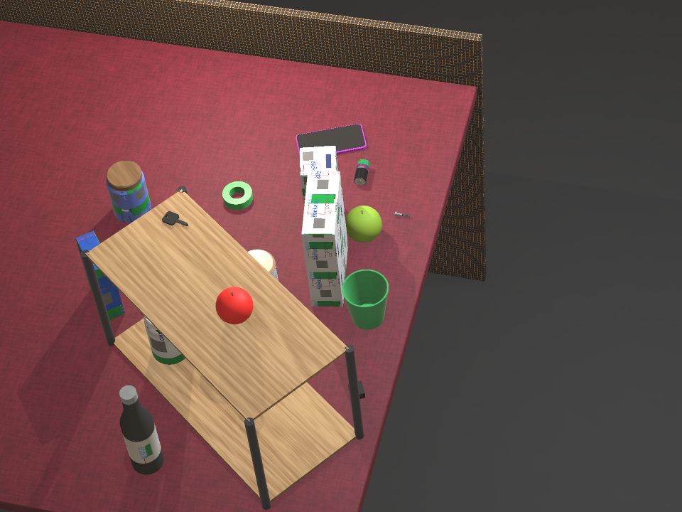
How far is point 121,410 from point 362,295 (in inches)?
20.22

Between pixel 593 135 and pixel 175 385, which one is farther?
pixel 593 135

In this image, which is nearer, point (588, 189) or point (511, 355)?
point (511, 355)

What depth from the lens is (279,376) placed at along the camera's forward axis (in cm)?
319.0

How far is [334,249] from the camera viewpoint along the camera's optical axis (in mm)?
3478

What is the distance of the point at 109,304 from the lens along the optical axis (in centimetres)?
360.4

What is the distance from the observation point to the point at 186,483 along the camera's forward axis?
340.6 centimetres

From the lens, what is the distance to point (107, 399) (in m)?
3.530

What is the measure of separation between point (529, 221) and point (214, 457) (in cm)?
143.0

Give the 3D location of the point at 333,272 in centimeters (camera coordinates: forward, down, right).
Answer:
(353.5, 3.2, -1.4)

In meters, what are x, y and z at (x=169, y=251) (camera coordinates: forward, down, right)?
(3.373, -0.008, -0.312)

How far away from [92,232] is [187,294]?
34.6 centimetres

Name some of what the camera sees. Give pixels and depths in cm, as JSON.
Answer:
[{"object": "key", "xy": [172, 219], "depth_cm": 341.3}]

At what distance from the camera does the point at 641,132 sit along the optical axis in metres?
4.743

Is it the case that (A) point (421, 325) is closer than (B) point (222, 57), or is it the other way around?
(B) point (222, 57)

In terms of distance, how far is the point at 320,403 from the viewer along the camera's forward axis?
3.482 m

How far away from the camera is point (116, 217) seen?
12.464 feet

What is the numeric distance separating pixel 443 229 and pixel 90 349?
3.559 feet
